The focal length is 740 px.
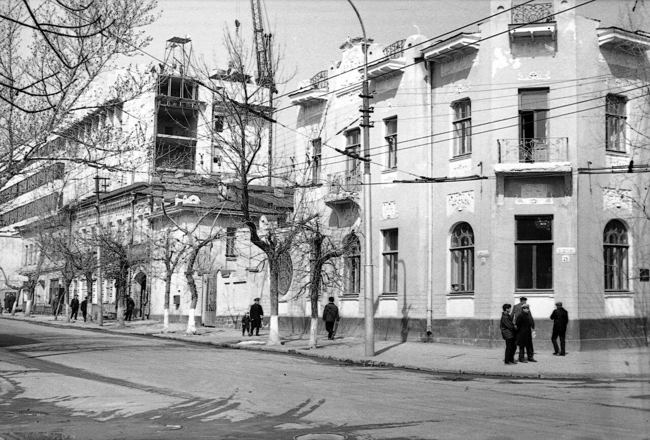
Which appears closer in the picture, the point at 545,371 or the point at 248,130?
the point at 545,371

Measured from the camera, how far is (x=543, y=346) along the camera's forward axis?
23.5m

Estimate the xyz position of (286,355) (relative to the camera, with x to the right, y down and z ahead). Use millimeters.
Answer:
(-1252, 4378, 23891)

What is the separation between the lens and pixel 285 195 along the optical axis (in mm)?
44000

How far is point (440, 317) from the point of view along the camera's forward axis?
26.3 meters

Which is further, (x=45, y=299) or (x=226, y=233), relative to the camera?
(x=45, y=299)

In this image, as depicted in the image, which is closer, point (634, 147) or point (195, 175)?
point (634, 147)

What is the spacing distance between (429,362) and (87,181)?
3978 centimetres

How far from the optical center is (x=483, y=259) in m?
25.0

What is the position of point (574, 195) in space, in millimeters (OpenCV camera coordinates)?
(8034, -776, 23859)

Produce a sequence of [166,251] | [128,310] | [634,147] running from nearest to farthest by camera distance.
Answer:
[634,147], [166,251], [128,310]

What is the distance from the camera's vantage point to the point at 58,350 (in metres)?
23.8

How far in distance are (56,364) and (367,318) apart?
8.88m

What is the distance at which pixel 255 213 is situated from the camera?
34812 millimetres

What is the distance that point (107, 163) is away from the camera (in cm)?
2050

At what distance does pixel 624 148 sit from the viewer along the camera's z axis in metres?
24.8

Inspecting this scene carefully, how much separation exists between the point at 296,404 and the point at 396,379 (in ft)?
16.7

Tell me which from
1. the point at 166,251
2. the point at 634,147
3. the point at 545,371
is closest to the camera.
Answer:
the point at 545,371

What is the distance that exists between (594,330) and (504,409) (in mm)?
13323

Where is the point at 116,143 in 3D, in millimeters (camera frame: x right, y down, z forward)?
(-5678, -2077, 20141)

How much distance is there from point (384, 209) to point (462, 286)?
477 cm

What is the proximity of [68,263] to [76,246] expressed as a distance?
285 centimetres

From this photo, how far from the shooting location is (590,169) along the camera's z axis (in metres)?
23.9
